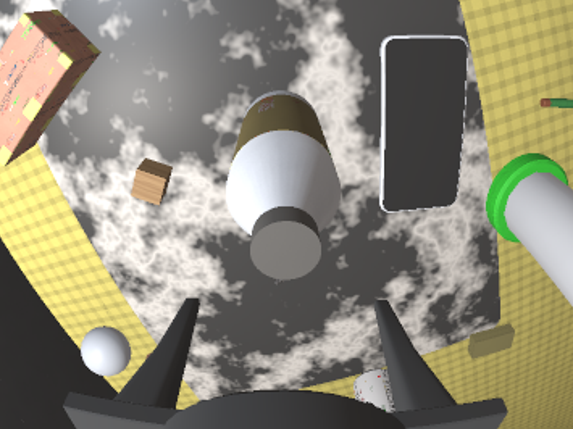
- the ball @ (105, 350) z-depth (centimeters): 39.2
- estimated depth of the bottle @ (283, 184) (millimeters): 191
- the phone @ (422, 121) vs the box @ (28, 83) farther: phone
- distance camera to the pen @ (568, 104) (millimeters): 314
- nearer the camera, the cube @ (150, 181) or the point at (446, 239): cube @ (150, 181)
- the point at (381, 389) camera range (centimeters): 44.2
